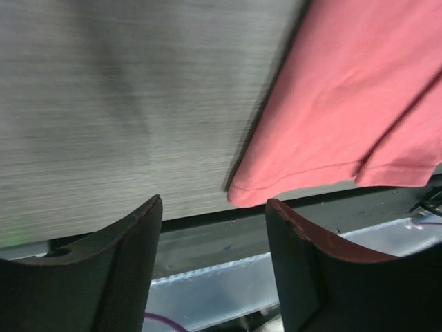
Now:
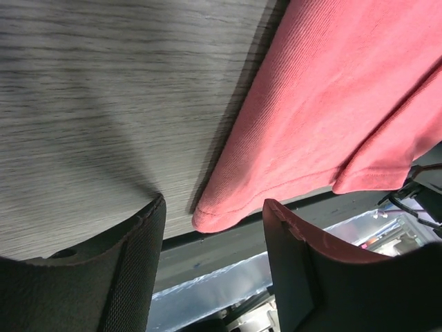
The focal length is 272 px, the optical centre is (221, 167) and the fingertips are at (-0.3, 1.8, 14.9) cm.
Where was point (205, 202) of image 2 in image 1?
[238, 178]
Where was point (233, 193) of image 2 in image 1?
[262, 171]
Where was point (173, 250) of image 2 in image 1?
[208, 226]
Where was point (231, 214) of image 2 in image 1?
[260, 191]
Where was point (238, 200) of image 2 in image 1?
[266, 179]
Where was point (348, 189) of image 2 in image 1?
[370, 183]
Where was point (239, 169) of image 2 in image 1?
[266, 146]
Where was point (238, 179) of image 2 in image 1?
[267, 159]
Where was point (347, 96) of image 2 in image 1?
[360, 91]
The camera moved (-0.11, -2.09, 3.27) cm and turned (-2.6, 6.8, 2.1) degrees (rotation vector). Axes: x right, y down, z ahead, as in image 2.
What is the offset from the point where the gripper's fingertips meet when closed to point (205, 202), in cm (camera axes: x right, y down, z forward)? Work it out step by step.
Same point in image 1: (238, 178)
Lens distortion: small
With the camera's turn undone = (238, 178) rotated by (2.6, -6.8, -2.1) degrees = (206, 166)
Parallax in y = 166 - 202 = -36 px
Pixels from centre = 166 - 167 = -1 px
Depth = (focal length × move down - pixels from centre × move ahead) / parallax = (272 × (-2.09) - (-1) × 3.27) / (-36) = (-568.48 - (-3.27)) / (-36) = -565.21 / (-36) = 15.7 cm
Right of the camera = (x - centre x) × depth / focal length = (205 - 221) × 15.7 / 272 = -0.9 cm
Down from the camera = (y - centre y) × depth / focal length = (202 - 167) × 15.7 / 272 = 2.0 cm
From the fingertips = (right, down, depth) - fingertips = (-0.9, 2.0, 15.7) - (-0.3, 1.8, 14.9) = (-0.6, 0.2, 0.8) cm
If I closed now, would that point be between the fingertips? yes
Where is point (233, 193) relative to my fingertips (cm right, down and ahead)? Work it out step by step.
Same point in image 1: (262, 171)
Lens distortion: small
With the camera's turn undone = (262, 171) rotated by (2.6, -6.8, -2.1) degrees = (229, 158)
Parallax in y = 158 - 193 = -35 px
Pixels from centre = 158 - 167 = -9 px
Depth = (focal length × move down - pixels from centre × move ahead) / parallax = (272 × (-2.09) - (-9) × 3.27) / (-35) = (-568.48 - (-29.43)) / (-35) = -539.05 / (-35) = 15.4 cm
Right of the camera = (x - centre x) × depth / focal length = (233 - 221) × 15.4 / 272 = 0.7 cm
Down from the camera = (y - centre y) × depth / focal length = (193 - 167) × 15.4 / 272 = 1.5 cm
From the fingertips = (right, down, depth) - fingertips = (0.7, 1.5, 15.4) - (-0.3, 1.8, 14.9) = (1.0, -0.3, 0.5) cm
If I closed now, would that point be between the fingertips? maybe
